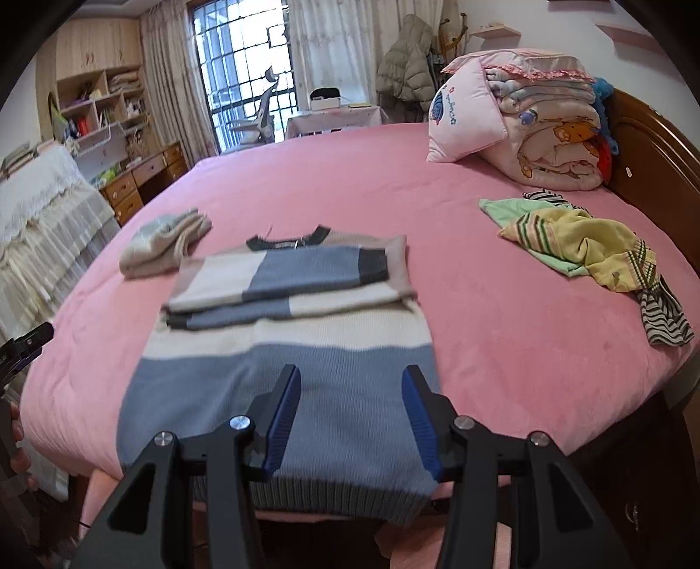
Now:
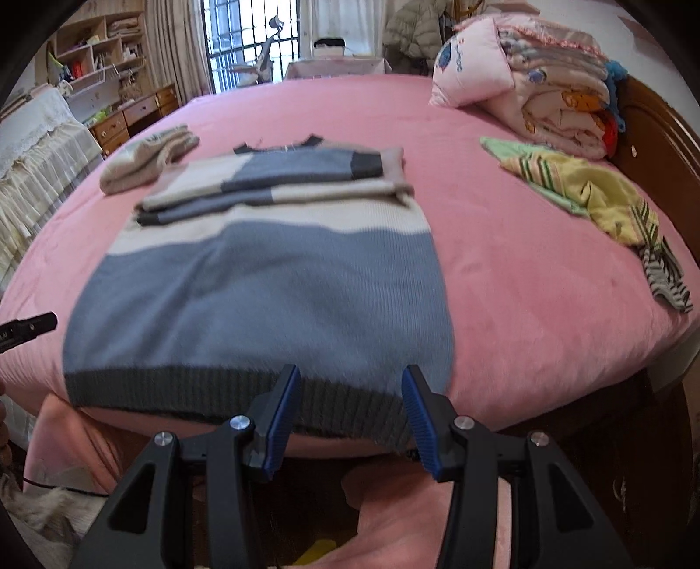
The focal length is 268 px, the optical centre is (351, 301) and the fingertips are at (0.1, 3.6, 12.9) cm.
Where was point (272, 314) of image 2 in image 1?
[305, 434]
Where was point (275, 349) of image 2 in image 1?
[310, 463]
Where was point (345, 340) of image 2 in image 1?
[363, 455]
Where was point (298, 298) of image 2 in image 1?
[324, 422]
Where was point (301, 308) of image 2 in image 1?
[328, 430]
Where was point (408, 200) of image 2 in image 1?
[412, 305]
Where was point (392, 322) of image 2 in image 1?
[398, 439]
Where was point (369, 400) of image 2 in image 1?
[382, 496]
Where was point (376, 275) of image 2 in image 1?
[385, 396]
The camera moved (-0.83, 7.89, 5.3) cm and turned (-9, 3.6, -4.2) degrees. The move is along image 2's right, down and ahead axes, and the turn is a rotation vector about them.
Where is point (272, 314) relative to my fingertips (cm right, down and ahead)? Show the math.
Same point in image 1: (305, 434)
Lens distortion: too large to triangulate
Depth by eye ≈ 20.1 cm
Right of the camera ≈ -6.1 cm
Down from the camera ≈ 1.0 cm
From the fingertips = (right, down, depth) − fingertips = (-6.1, 1.0, 20.1) − (0.1, 3.6, 12.9) = (-6.2, -2.6, 7.2) cm
Would the fingertips close on that exact spot? no
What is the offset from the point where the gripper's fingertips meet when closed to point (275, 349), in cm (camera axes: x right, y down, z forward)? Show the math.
Same point in image 1: (310, 463)
Lens distortion: too large to triangulate
Depth by eye ≈ 18.3 cm
Right of the camera ≈ -5.4 cm
Down from the camera ≈ 3.4 cm
From the fingertips = (right, down, depth) − fingertips = (-5.4, 3.4, 18.3) − (0.1, 3.6, 12.9) = (-5.5, -0.2, 5.4) cm
Would the fingertips close on that exact spot? no
